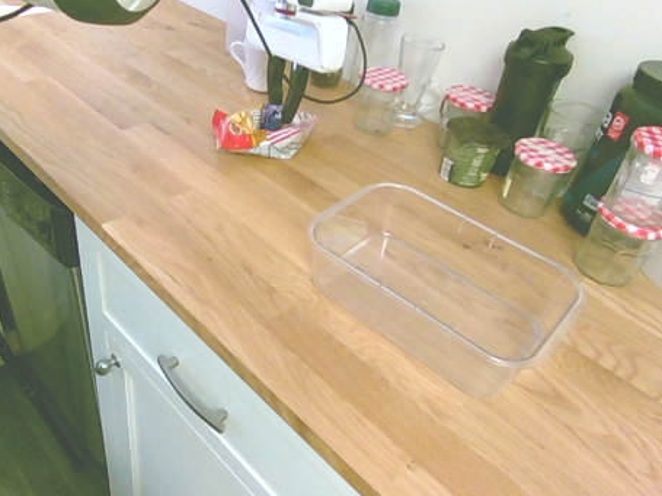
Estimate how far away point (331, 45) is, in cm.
76.4
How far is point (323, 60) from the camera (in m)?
0.77
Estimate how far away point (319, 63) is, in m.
0.77
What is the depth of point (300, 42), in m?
0.80
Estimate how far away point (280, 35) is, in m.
0.83
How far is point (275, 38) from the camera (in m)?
0.84
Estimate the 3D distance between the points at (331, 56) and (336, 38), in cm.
2.4
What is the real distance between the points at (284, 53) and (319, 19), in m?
0.10
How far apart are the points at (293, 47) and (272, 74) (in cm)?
7.4
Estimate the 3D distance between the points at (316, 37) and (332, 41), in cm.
2.3
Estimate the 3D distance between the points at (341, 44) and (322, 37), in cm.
3.4
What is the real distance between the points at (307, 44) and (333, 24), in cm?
4.8
